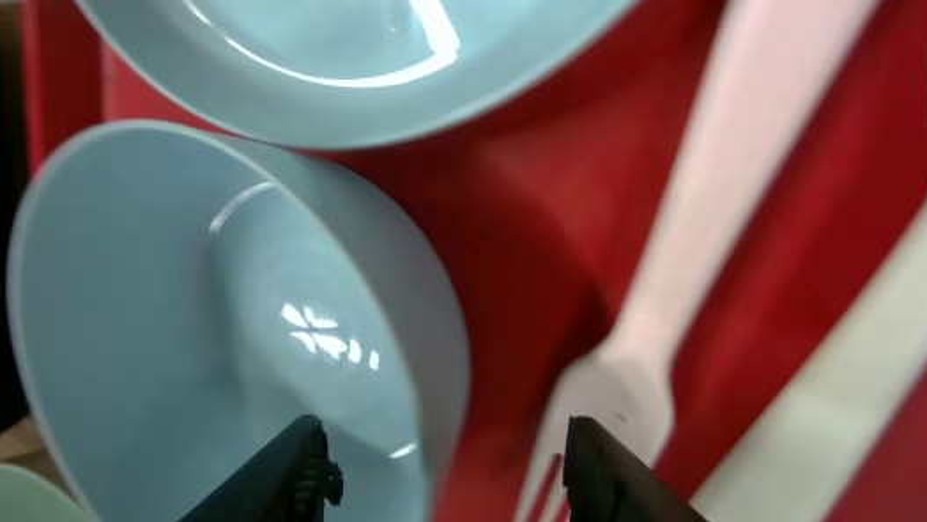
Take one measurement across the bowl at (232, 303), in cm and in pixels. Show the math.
Real span: about 11.2 cm
Opposite edges: (13, 332), (466, 339)
Apparent span = sqrt((466 - 13)^2 + (339 - 332)^2) = 453 px
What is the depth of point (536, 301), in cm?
13.1
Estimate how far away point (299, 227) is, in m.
0.149
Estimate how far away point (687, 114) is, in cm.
10.9
